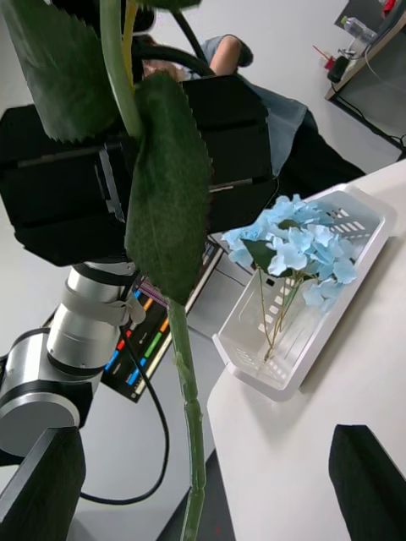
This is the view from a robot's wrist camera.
Report the depth value at the point at (337, 94). No need to be exact.
roughly 2203 millimetres
Report the depth value at the point at (311, 453). No need to be exact.
roughly 443 millimetres
Report the depth value at the point at (134, 461). No need to be exact.
roughly 2409 millimetres
Report the depth value at the point at (56, 470). No need to be exact.
roughly 85 millimetres
Report the depth value at the point at (100, 183). No need to be exact.
roughly 131 millimetres
